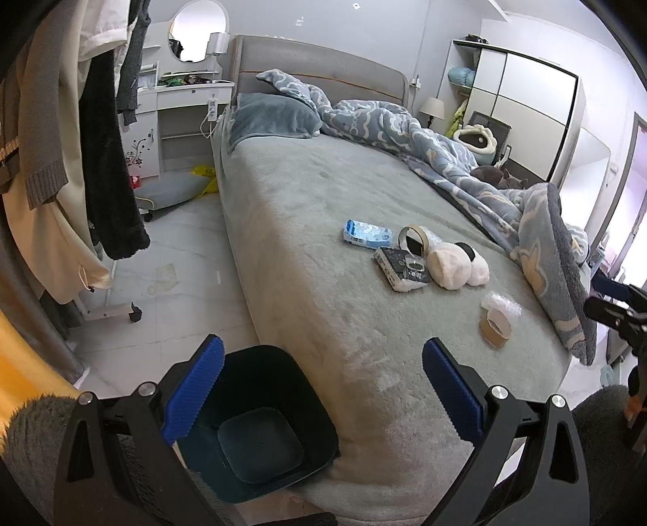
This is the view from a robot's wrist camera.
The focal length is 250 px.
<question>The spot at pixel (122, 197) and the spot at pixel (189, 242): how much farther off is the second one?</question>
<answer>Approx. 57.9 cm</answer>
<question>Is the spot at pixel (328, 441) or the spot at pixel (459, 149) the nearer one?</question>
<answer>The spot at pixel (328, 441)</answer>
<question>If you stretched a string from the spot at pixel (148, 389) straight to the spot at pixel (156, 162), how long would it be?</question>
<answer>Approx. 168.9 cm</answer>
